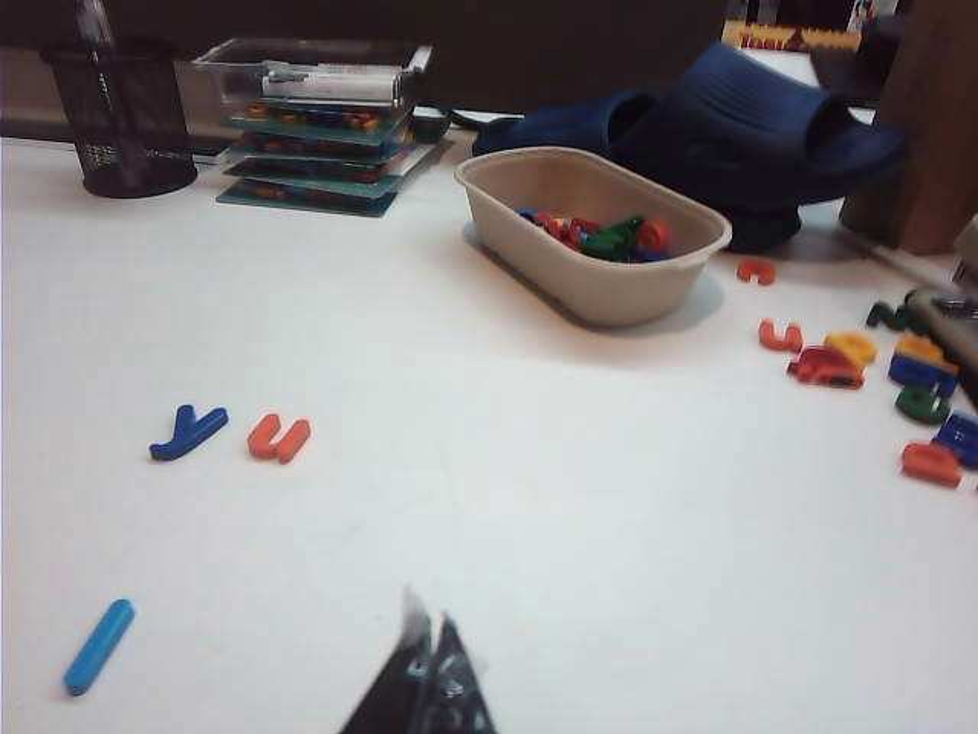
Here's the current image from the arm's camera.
Question: How far are the fingers' ends from the bar at pixel x=100, y=647, in metres? Return JSON.
Answer: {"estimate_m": 0.181}

